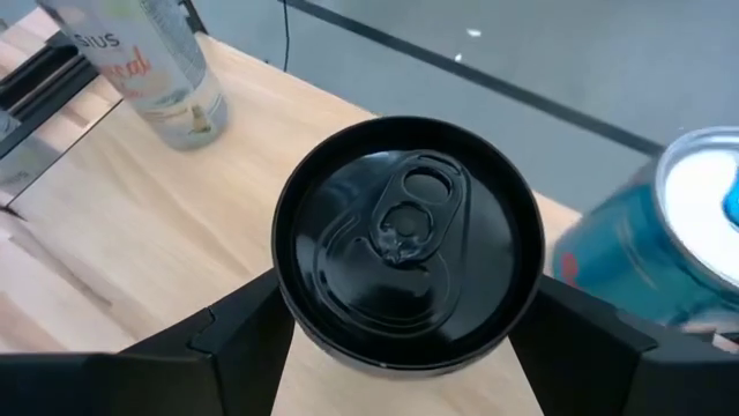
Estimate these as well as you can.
Query: Which one's closer to my fingers, the blue can at (x=677, y=225) or the black lid at (x=407, y=236)?
Result: The black lid
